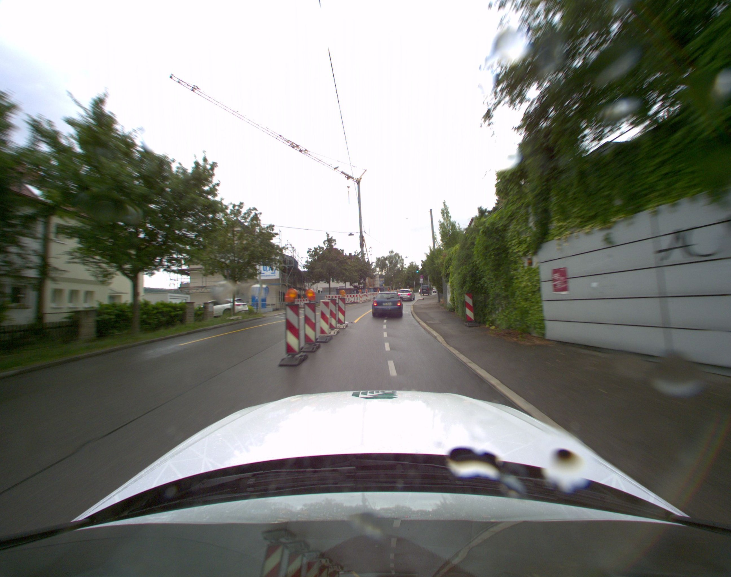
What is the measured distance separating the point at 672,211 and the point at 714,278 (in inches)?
43.4

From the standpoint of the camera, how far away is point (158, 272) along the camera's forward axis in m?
11.7

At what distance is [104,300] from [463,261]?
17383 millimetres

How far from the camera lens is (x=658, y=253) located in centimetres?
432

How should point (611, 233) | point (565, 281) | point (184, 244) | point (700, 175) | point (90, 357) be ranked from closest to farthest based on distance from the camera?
point (700, 175) → point (611, 233) → point (565, 281) → point (90, 357) → point (184, 244)

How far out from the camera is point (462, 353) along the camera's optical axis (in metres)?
6.37

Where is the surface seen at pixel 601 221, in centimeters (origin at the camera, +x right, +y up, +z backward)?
(435, 122, -516)

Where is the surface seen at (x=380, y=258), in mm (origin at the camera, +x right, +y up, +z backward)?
(2662, 7830, -75973)

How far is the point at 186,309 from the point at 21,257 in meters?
8.45

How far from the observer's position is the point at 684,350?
13.2ft

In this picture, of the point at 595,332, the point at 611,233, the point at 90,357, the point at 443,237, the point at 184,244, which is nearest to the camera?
the point at 611,233

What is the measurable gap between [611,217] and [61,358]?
40.6ft

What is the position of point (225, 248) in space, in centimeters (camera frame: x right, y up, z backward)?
(-782, 206, -1473)

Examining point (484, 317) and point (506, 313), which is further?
point (484, 317)

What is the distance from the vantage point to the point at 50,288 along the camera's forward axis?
11.2 meters

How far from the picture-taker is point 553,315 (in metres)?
6.49

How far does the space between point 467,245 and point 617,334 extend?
6134mm

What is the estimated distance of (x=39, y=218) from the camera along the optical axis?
726 centimetres

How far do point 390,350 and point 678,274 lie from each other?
5286mm

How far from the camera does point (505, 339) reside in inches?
283

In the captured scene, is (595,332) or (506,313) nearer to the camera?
(595,332)

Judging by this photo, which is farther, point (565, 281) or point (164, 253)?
point (164, 253)

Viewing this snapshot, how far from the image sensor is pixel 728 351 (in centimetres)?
357
